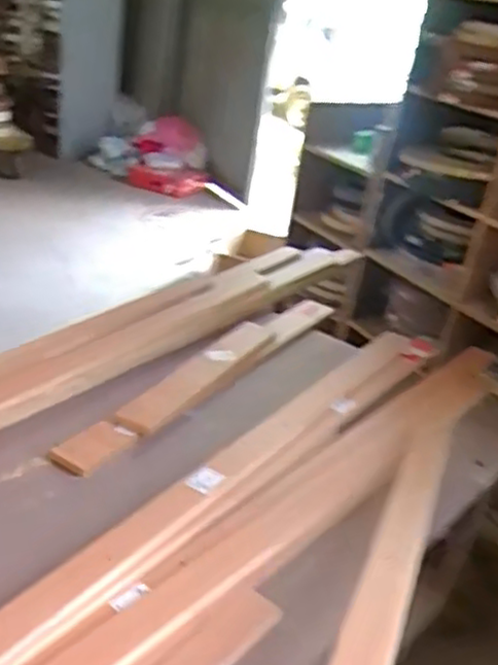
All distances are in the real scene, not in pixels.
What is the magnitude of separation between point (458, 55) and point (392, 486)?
4.512 ft

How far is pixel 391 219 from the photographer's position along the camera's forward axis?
262.6cm

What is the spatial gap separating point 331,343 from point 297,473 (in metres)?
0.548

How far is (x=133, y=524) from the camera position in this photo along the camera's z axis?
41.71 inches

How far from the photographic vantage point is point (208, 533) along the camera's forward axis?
3.568 feet

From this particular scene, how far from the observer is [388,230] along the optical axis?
104.69 inches

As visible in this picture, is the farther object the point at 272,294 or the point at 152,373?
the point at 272,294

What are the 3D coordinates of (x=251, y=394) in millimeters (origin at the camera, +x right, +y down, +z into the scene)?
(4, 126, 1467)

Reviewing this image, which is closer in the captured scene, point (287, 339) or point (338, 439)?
point (338, 439)

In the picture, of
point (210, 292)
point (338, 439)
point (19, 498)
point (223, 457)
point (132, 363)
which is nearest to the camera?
point (19, 498)

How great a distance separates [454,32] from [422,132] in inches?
12.88

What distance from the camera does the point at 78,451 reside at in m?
1.226

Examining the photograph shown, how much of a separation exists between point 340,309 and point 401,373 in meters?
1.028

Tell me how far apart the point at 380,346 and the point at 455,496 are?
50.5 centimetres

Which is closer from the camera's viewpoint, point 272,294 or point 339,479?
point 339,479

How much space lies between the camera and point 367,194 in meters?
2.643

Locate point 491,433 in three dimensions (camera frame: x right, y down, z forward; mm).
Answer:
(494, 211, 1538)

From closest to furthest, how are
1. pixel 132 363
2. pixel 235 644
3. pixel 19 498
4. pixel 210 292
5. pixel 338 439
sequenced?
pixel 235 644 → pixel 19 498 → pixel 338 439 → pixel 132 363 → pixel 210 292

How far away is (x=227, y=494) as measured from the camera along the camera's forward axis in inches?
45.27

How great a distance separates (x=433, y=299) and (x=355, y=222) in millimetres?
448

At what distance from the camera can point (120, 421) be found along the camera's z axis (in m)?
1.305

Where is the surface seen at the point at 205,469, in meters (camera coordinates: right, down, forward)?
(-0.071, 0.223, 1.173)

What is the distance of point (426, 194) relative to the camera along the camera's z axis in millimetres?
2466
